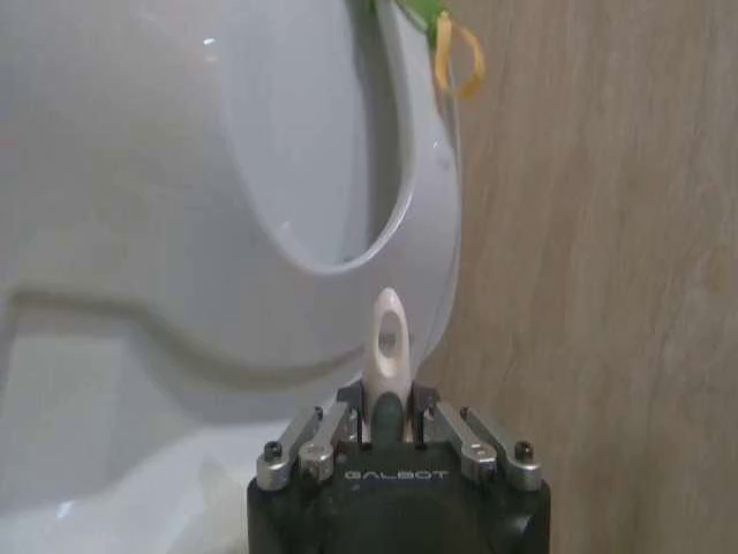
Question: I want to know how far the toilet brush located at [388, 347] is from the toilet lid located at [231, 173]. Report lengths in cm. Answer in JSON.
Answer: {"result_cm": 11.8}

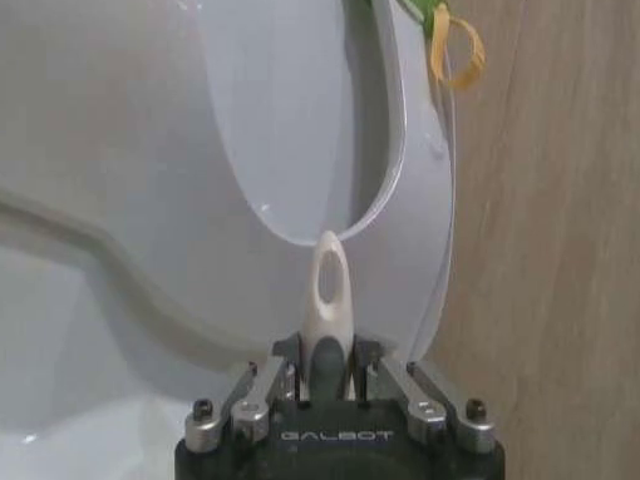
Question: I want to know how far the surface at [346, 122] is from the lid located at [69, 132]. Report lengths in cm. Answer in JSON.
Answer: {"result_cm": 29.2}

